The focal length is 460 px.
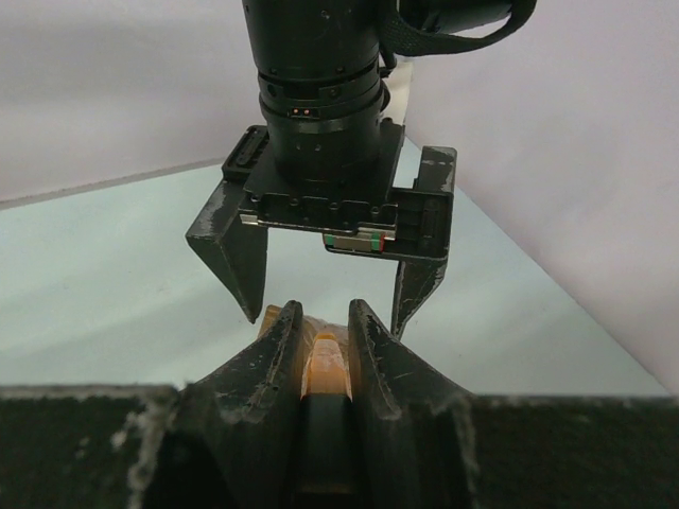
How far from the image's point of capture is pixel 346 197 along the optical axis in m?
0.223

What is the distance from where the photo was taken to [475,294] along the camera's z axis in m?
0.581

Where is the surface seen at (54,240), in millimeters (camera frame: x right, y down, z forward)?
(-311, -16, 487)

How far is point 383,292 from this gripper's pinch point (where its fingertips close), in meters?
0.403

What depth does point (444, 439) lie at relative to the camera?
36mm

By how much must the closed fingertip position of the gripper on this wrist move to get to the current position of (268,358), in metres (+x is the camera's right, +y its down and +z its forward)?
(-0.010, 0.003, -0.055)

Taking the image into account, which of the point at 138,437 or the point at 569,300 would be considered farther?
the point at 569,300

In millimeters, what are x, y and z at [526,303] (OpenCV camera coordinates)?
(240, 63, 591)

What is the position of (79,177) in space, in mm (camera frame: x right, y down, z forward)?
(-345, -102, 592)

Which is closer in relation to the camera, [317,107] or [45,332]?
[317,107]

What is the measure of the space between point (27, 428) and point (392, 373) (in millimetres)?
64

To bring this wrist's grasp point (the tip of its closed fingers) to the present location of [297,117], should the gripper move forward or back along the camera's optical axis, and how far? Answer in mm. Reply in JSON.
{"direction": "forward", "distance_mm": 51}

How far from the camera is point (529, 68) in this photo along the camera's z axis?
58.4 cm

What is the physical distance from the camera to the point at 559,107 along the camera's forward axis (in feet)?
1.866

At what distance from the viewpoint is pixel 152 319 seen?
1.483ft

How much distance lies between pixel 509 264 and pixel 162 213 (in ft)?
1.510

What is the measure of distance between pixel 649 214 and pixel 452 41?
1.470ft

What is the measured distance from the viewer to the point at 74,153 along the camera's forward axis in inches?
22.27

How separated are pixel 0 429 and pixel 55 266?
1.674 ft

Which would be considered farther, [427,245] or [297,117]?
[427,245]

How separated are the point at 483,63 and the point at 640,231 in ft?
0.984

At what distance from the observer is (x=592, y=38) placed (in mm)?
516

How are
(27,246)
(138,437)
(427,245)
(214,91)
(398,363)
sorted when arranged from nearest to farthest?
(138,437)
(398,363)
(427,245)
(27,246)
(214,91)

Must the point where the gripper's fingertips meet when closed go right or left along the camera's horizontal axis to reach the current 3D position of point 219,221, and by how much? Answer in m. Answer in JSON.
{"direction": "left", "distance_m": 0.062}

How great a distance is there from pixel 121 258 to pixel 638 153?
1.910 ft

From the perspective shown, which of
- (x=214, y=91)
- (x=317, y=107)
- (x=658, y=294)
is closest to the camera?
(x=317, y=107)

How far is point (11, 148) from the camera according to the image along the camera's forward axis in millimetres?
519
